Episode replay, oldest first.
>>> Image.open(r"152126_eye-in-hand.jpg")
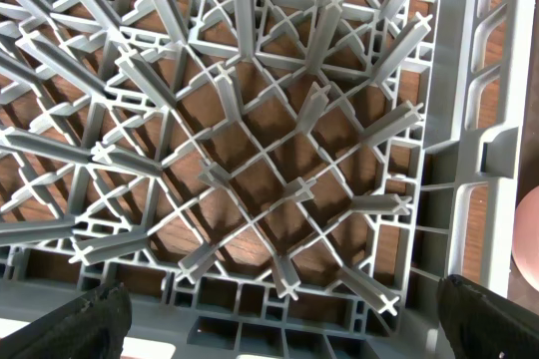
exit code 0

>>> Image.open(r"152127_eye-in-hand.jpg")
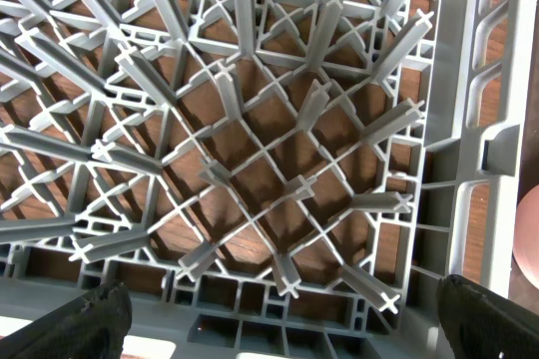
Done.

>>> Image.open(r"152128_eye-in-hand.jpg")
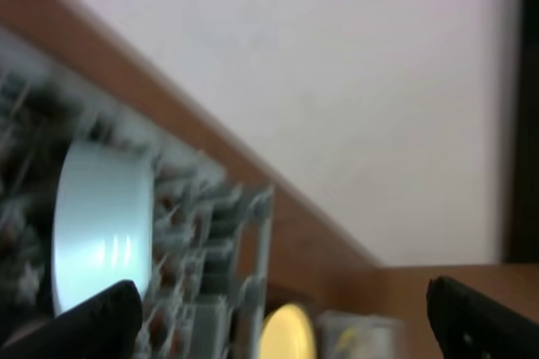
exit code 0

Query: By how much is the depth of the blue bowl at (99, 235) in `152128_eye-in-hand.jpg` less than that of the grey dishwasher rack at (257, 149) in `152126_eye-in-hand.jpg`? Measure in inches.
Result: 2.9
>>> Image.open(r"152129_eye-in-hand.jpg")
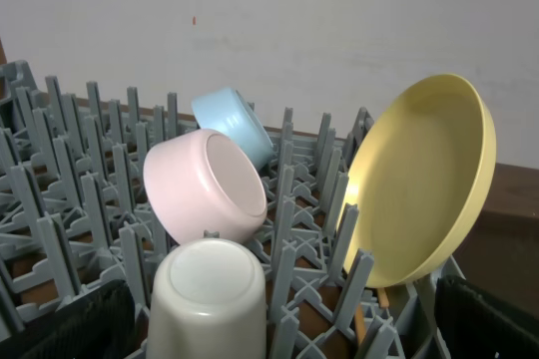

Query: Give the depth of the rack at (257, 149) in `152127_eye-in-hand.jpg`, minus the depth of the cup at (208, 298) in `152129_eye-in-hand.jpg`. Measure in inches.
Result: 4.2
